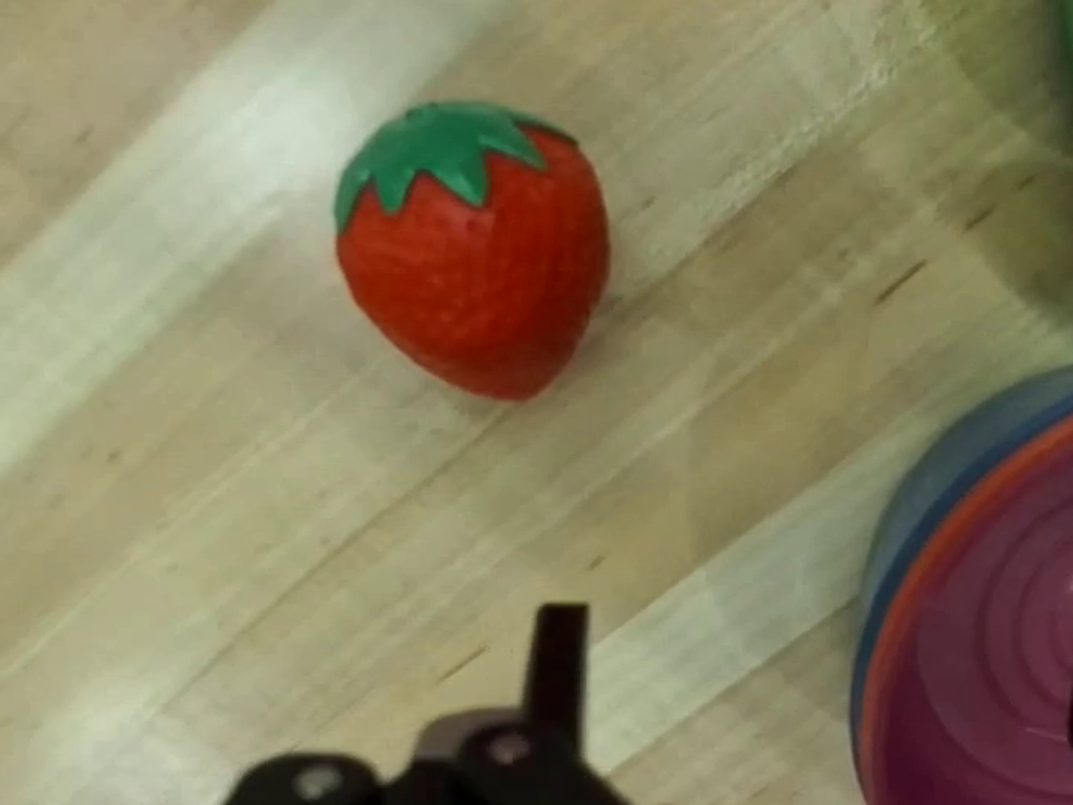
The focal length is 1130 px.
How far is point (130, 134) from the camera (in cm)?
20.4
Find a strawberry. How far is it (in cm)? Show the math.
Location: (468, 197)
Edges: (342, 175), (596, 302)
Apparent size = √((596 - 342)² + (302 - 175)²) = 284 px
True size ≈ 4.5 cm
Distance = focal length · true size / apparent size = 1130 · 4.5 / 284 = 17.9 cm
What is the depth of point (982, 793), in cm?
24.1
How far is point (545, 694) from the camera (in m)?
0.131
